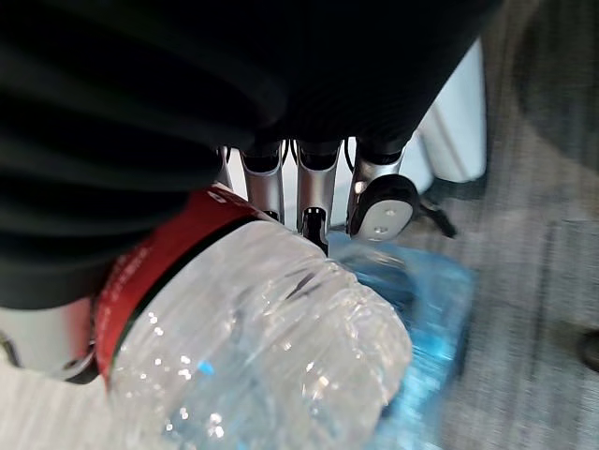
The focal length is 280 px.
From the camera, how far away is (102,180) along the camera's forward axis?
5.0 cm

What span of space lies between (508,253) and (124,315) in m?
0.601

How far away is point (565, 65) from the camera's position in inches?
20.51

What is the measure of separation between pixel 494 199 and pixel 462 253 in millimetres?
118

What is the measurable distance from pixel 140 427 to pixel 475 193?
645mm

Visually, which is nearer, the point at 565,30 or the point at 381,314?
the point at 381,314

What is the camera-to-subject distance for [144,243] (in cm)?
7.6

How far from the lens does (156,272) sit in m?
0.073

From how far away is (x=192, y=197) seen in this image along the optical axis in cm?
8.5

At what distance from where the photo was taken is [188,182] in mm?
60

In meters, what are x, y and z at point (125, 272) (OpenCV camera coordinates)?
(-0.044, 0.009, 0.074)

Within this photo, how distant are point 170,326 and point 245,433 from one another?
32mm

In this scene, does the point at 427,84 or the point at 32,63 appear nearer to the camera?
the point at 32,63

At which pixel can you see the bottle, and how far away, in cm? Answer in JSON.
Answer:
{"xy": [263, 351], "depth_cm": 7.2}

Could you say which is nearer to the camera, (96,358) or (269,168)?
(96,358)

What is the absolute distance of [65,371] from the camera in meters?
0.086

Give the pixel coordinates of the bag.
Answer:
(435, 308)

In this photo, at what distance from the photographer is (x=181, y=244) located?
0.076 m

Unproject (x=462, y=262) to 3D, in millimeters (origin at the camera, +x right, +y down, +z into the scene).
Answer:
(325, 51, 540)
